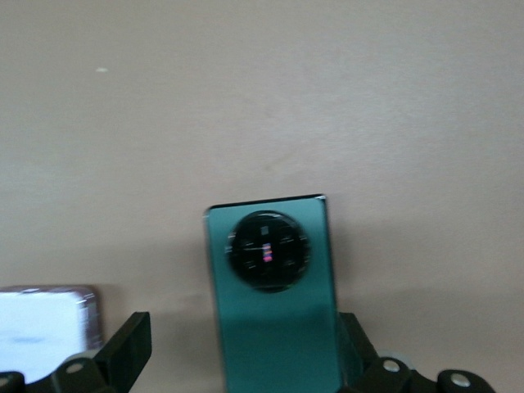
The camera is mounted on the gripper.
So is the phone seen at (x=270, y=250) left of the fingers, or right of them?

right

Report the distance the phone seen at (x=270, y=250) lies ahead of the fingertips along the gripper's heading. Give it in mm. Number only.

12

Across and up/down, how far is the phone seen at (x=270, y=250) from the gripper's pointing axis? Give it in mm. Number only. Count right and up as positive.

(14, 34)

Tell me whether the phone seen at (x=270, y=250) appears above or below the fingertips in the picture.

above

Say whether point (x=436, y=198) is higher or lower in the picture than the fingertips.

higher

